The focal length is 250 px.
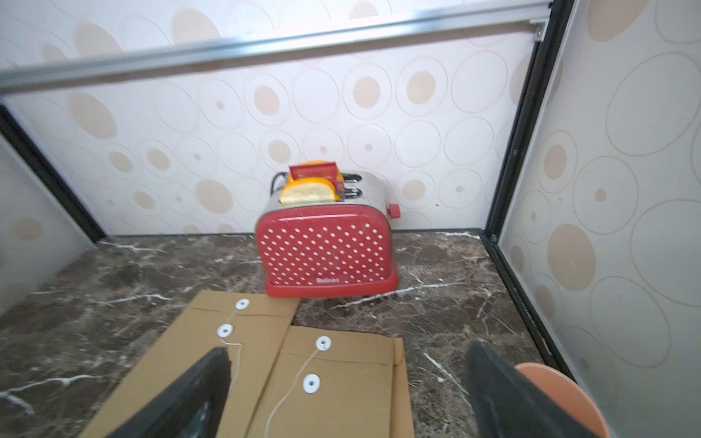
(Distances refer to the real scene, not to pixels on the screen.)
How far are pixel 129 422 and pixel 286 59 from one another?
56.6 centimetres

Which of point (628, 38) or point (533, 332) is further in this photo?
point (533, 332)

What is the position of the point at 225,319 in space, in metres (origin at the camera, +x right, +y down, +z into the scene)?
(-0.247, 0.188, 0.487)

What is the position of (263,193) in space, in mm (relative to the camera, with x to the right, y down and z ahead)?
(-239, -63, 681)

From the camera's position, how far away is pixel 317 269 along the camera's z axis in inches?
18.09

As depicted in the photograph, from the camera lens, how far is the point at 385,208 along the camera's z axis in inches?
17.40

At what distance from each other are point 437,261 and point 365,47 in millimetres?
444

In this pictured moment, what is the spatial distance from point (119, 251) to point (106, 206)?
0.15 m

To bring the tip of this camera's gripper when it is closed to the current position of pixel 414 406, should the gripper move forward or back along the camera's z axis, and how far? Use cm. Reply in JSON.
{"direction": "forward", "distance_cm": 25.1}

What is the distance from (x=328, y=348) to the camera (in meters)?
0.42

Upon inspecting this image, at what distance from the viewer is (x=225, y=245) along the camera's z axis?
67.8 cm

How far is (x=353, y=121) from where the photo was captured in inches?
21.92

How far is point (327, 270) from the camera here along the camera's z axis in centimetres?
45.9

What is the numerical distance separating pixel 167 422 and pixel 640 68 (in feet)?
1.70

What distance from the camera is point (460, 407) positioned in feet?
1.12

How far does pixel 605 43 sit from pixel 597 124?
10.3cm

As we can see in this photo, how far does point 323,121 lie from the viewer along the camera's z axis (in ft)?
1.84

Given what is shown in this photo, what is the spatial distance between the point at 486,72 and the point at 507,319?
437mm

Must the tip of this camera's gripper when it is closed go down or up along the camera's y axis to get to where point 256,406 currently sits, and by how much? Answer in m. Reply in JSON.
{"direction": "down", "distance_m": 0.208}

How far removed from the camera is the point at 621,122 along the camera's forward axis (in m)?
0.33

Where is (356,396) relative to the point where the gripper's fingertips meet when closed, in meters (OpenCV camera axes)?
(0.010, 0.193, 0.263)

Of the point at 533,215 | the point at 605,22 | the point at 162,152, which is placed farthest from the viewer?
the point at 162,152

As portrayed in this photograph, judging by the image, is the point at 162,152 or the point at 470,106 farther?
the point at 162,152

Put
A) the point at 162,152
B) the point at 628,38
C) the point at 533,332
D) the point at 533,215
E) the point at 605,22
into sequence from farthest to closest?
1. the point at 162,152
2. the point at 533,215
3. the point at 533,332
4. the point at 605,22
5. the point at 628,38

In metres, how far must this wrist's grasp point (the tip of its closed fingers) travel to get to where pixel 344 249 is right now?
0.34

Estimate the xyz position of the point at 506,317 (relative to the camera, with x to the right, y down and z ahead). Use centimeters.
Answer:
(28.0, 16.6, 43.7)
